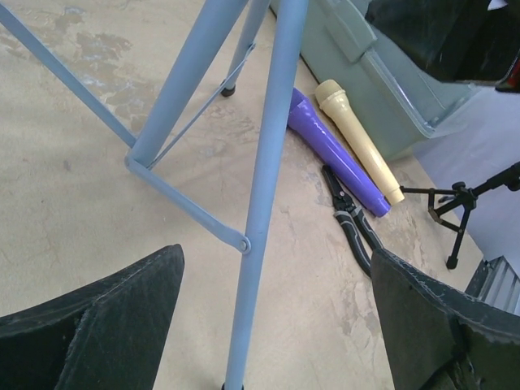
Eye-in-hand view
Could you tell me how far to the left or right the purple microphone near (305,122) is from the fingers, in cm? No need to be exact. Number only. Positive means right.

2

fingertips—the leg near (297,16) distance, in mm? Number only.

111

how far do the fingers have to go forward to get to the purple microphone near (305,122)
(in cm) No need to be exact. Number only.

33

